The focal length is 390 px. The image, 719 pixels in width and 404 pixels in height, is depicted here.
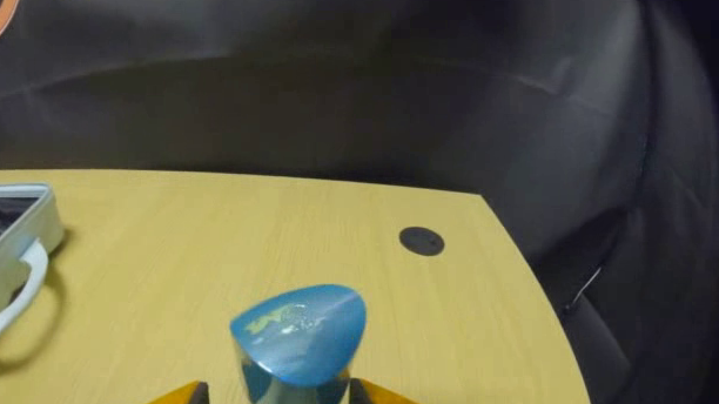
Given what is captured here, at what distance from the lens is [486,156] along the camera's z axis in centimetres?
54.3

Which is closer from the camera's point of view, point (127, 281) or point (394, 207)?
point (127, 281)

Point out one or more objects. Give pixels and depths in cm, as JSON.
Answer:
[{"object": "bottle", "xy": [296, 370], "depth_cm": 8.3}]

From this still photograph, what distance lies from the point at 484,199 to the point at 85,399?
59.4 cm

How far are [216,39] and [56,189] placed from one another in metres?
0.369

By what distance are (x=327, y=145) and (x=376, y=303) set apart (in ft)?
0.940

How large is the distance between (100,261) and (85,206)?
0.154 m

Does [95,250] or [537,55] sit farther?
[537,55]

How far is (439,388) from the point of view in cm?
24.8

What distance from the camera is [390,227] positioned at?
0.447 m

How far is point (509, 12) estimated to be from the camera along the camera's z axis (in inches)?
16.87

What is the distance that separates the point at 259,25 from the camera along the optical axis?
0.418 meters

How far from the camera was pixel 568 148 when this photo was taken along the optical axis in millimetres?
540

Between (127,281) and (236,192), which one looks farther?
(236,192)

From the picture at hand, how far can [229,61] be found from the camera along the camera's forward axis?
1.460ft

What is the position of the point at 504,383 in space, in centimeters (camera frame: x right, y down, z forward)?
(12.9, 16.4, 25.6)

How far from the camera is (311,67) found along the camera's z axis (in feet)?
1.501

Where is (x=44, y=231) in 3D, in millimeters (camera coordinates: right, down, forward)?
(-326, 31, 281)
